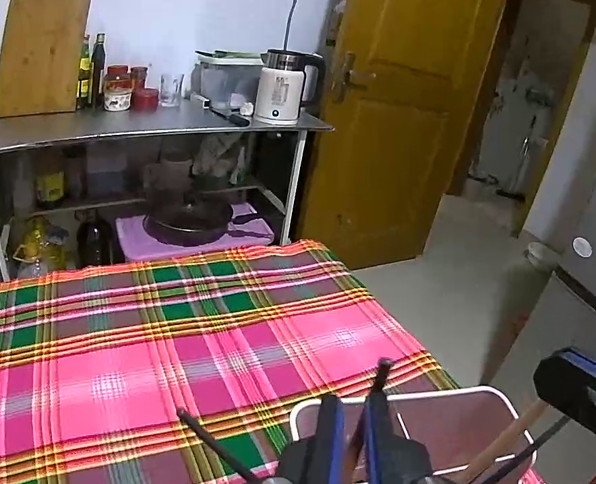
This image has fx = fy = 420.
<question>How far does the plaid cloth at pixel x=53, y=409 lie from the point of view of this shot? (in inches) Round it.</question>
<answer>About 13 inches</answer>
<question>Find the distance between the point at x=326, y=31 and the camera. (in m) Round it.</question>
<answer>About 1.66 meters</answer>
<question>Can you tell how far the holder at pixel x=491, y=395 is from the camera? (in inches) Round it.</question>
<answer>About 10 inches</answer>
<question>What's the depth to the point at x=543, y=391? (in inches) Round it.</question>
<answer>About 5 inches</answer>
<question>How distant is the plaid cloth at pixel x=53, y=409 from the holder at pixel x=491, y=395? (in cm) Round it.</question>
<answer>About 38 centimeters</answer>
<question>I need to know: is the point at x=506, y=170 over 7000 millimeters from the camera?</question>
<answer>No</answer>
